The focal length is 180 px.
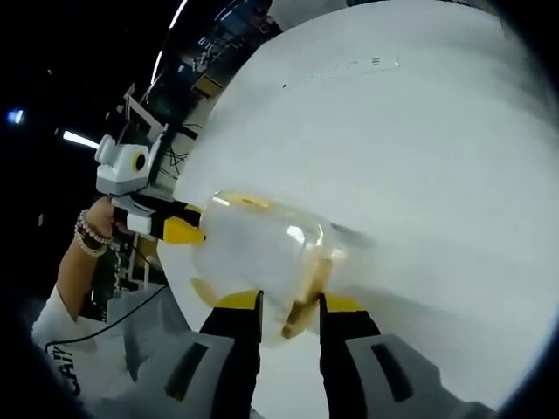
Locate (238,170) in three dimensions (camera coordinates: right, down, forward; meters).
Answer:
(-0.093, -0.082, 0.348)

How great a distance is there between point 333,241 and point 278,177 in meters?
0.130

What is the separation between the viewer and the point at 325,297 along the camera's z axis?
0.103m

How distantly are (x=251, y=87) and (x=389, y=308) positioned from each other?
24.90 inches

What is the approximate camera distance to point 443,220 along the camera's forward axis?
0.394 feet

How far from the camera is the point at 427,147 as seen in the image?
0.468ft

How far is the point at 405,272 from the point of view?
0.431 feet

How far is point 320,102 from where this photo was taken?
0.261 m

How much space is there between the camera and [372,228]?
16.4 cm

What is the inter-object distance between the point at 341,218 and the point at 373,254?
51 millimetres

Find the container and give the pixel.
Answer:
(258, 244)

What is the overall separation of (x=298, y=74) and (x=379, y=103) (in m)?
0.247

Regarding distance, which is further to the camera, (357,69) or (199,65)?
(199,65)

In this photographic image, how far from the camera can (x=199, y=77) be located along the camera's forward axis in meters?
3.656

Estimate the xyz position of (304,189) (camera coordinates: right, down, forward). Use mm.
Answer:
(22, -28, 231)

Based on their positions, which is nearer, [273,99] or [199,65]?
[273,99]

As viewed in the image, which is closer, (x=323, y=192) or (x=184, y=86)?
(x=323, y=192)

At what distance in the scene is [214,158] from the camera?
0.454m
